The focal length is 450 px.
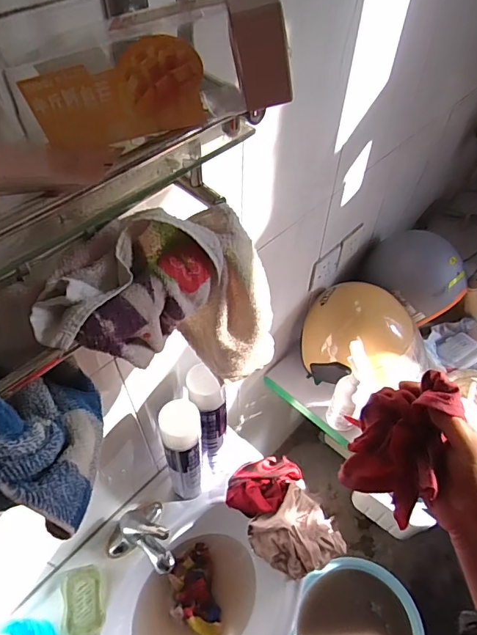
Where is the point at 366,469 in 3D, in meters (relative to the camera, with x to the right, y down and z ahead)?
(0.120, 0.142, 0.413)

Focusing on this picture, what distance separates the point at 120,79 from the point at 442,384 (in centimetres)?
33.7

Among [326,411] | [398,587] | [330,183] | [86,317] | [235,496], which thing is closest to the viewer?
[86,317]

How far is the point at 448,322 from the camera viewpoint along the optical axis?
1.192 m

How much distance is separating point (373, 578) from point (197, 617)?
0.705 m

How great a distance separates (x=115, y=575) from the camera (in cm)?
83.4

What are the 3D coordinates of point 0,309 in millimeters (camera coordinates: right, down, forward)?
(-201, -6, 388)

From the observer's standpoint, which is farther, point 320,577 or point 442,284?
point 320,577

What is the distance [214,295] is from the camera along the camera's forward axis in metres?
0.454

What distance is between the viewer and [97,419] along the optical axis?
1.389ft

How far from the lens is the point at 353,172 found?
852 millimetres

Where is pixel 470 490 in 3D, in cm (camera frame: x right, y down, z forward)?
(18.7, 14.0, 35.5)

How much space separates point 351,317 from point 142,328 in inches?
26.86

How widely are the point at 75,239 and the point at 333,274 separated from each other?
74.5 centimetres

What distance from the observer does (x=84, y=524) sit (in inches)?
32.74

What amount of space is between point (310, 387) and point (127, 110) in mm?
857

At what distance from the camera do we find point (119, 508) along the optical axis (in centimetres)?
86.5

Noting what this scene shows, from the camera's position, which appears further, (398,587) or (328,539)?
(398,587)

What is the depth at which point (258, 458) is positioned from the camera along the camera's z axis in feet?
3.205

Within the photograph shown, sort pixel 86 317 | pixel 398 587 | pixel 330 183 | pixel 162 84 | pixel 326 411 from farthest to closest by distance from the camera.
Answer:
pixel 398 587, pixel 326 411, pixel 330 183, pixel 86 317, pixel 162 84

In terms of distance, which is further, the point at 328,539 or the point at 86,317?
the point at 328,539

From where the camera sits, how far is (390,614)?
4.167ft

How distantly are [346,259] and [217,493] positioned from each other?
0.597 meters
